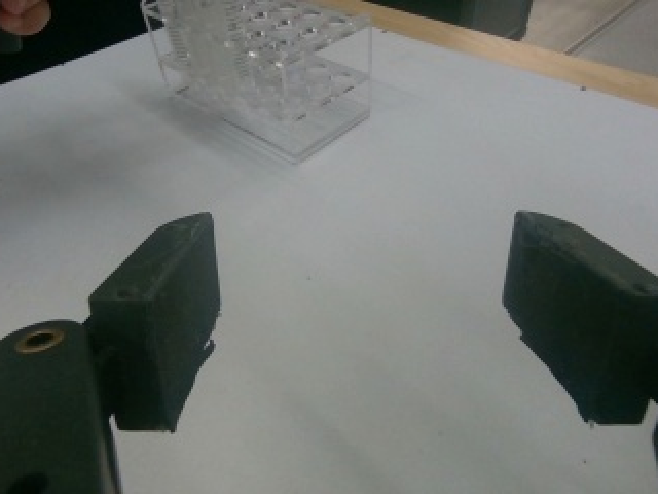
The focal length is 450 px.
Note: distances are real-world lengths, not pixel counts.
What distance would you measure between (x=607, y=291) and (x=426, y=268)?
16.3 cm

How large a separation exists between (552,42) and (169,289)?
7.752ft

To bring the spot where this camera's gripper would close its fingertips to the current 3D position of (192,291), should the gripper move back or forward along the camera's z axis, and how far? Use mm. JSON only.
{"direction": "back", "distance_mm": 27}

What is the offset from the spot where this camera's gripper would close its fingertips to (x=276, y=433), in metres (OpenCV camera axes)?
(-0.030, 0.068, 0.067)

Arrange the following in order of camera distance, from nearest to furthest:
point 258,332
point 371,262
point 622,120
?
point 258,332 → point 371,262 → point 622,120

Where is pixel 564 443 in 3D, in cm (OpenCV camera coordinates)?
(9.1, 7.6, 17.1)

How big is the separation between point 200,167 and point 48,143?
12.9 cm

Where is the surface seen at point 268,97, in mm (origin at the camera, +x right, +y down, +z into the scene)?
(-39, -97, 290)

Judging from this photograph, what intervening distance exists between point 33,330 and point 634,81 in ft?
1.606

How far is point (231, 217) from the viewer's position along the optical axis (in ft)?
0.884

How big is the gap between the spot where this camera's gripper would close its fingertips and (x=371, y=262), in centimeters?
12.9

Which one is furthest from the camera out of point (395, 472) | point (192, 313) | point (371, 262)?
point (371, 262)

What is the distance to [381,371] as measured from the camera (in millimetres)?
196

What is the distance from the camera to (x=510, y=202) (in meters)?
0.268

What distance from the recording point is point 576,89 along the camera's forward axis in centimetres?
35.5

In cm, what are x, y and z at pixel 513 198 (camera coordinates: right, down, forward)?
(11.1, -2.9, 27.0)

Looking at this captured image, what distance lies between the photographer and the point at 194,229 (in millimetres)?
92

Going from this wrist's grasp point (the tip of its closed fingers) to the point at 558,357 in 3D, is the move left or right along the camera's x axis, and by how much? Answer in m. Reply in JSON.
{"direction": "right", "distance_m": 0.035}

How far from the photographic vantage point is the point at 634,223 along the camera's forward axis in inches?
9.89

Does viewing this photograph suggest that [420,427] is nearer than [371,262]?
Yes

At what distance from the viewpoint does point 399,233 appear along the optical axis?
25.4 cm

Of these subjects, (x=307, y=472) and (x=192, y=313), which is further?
(x=307, y=472)

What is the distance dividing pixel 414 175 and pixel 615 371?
0.743 feet

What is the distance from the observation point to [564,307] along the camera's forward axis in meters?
0.083

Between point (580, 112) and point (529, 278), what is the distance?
0.301 metres

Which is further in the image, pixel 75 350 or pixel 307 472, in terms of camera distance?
pixel 307 472

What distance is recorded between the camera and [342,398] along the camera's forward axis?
189 millimetres
